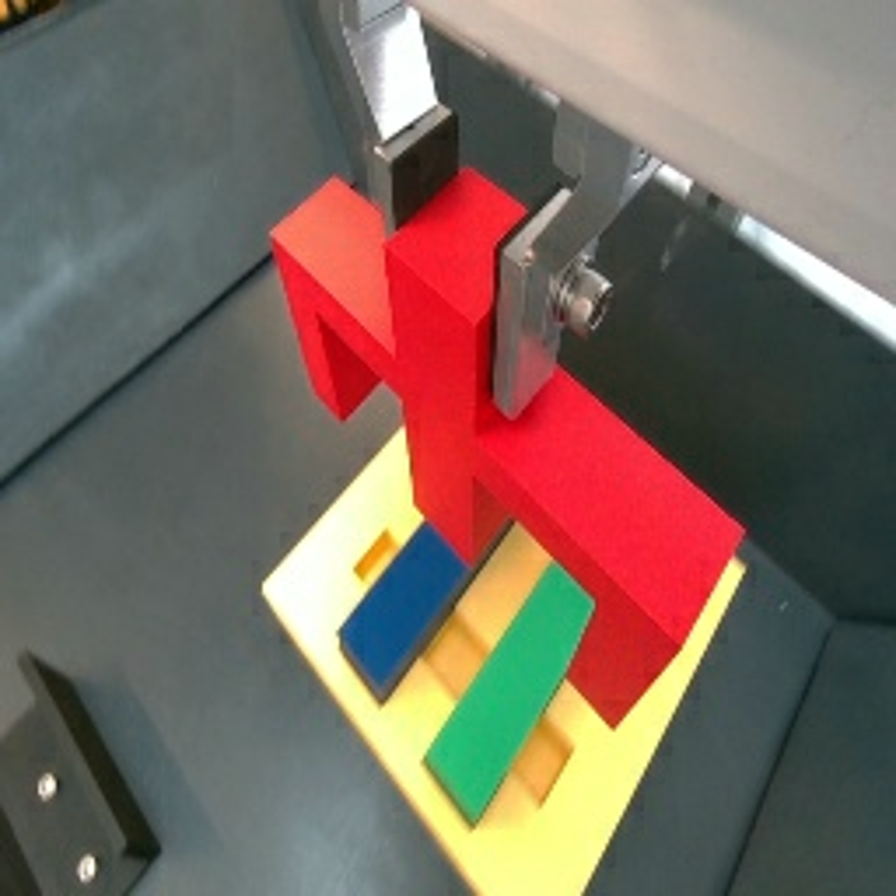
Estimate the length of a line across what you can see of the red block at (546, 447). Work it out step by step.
Actual span: about 15.7 cm
Edges: (323, 189), (696, 620)
Span in the image = sqrt((696 - 323)^2 + (620 - 189)^2) = 570 px
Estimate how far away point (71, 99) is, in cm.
44.4
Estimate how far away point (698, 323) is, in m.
0.379
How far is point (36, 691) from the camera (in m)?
0.329
